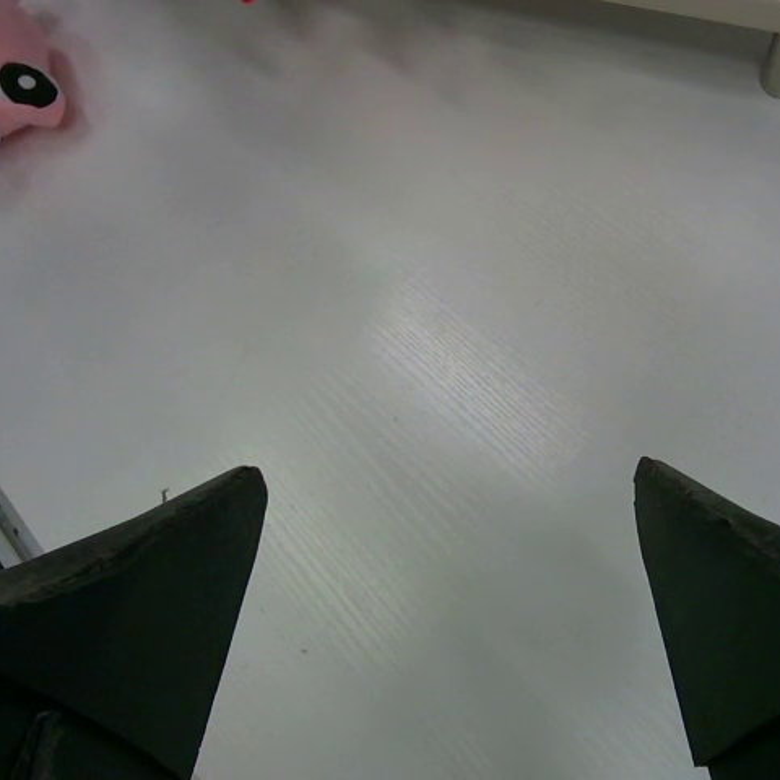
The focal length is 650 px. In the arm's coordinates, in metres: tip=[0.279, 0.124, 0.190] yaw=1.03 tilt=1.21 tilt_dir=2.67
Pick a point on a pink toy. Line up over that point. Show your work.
Pink toy: pixel (2, 90)
Spot straight below the gripper: (526, 548)
Offset right in the image ≈ -0.309 m
Offset up in the image ≈ 0.283 m
Image right, in the arm's axes = (cos(yaw), sin(yaw)) = (cos(1.03), sin(1.03)) = (0.515, 0.857)
Image up, in the arm's axes = (-sin(yaw), cos(yaw)) = (-0.857, 0.515)
Move = offset right × image right + offset up × image up = -0.309 × (0.515, 0.857) + 0.283 × (-0.857, 0.515) = (-0.402, -0.119) m
Goal = tip + move = (0.279, 0.124) + (-0.402, -0.119) = (-0.123, 0.005) m
Distance to move = √((-0.402)² + (-0.119)²) = 0.419 m
Already lined up (within 0.02 m)? 0.419 ≥ 0.02, so no
